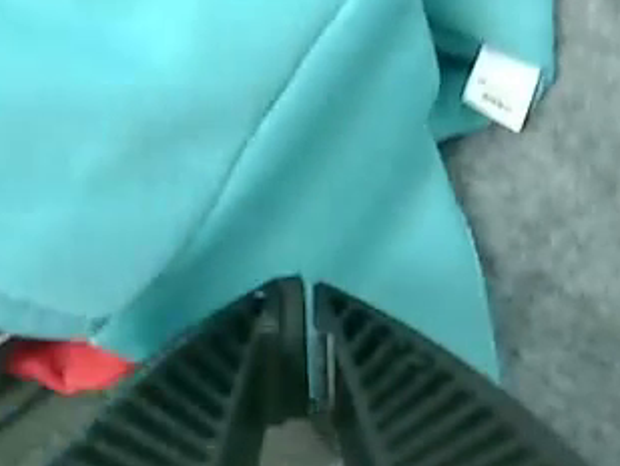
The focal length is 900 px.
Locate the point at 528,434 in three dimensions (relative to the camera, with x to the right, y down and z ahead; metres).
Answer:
(0.023, 0.021, 0.097)

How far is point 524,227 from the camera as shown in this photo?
0.187 m

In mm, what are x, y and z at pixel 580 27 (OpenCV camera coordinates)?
(60, -46, 197)

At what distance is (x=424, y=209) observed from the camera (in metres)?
0.160

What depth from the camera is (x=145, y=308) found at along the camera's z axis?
11.5cm

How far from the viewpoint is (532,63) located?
0.182 meters

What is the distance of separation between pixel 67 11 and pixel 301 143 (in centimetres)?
3.5

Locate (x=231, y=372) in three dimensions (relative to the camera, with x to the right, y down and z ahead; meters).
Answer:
(-0.009, 0.017, 0.112)

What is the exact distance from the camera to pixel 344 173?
13.6 cm

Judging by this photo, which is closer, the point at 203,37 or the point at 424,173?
the point at 203,37

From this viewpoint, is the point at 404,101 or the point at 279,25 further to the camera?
the point at 404,101

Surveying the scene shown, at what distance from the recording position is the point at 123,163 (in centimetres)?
10.5

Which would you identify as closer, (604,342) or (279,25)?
(279,25)

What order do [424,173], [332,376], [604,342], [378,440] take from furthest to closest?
1. [604,342]
2. [424,173]
3. [332,376]
4. [378,440]

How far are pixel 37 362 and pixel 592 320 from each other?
0.106 m

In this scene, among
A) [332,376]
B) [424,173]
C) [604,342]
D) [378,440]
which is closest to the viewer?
[378,440]

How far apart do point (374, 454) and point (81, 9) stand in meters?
0.059

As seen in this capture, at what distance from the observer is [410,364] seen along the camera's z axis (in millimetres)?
111

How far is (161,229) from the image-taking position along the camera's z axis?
109 millimetres

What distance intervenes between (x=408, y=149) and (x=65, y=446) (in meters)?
0.074

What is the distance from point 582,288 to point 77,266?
11.5cm

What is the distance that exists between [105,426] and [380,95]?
61 mm

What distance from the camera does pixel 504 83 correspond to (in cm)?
17.9
